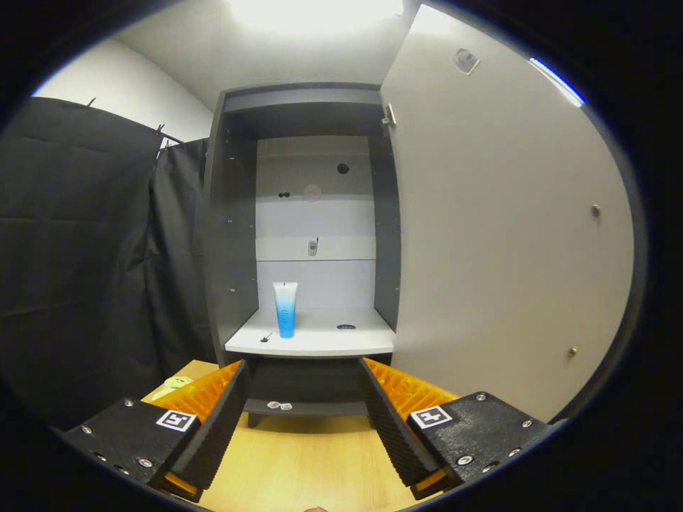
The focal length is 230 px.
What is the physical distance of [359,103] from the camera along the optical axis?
425 mm

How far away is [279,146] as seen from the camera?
63.9 centimetres

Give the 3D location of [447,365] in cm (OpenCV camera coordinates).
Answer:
(13.4, 14.6, 23.2)

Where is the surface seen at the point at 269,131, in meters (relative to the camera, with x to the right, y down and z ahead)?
(-0.191, -0.419, 0.561)

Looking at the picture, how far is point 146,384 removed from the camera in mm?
612

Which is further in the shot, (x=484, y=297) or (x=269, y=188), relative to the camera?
(x=269, y=188)

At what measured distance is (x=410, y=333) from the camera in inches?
13.71

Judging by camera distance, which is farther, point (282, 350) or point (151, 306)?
point (151, 306)

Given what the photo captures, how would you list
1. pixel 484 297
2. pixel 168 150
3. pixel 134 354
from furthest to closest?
pixel 168 150 → pixel 134 354 → pixel 484 297

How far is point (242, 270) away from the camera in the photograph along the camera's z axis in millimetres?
518

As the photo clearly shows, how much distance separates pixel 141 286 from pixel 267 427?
87.4 cm

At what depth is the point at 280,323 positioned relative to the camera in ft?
1.416

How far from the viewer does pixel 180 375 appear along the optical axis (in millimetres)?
578

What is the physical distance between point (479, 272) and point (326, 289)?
492 millimetres

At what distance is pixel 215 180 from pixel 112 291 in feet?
2.717

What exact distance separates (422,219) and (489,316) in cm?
19.5

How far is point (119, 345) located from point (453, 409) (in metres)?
1.149

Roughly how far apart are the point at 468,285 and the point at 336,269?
0.460 m

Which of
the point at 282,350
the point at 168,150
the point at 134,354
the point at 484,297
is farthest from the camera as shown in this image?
the point at 168,150

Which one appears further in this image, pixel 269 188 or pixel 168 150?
pixel 168 150

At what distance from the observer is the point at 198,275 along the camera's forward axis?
862mm

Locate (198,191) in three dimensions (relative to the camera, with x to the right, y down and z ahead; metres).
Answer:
(-0.670, -0.369, 0.931)

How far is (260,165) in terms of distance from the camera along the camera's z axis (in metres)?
0.635
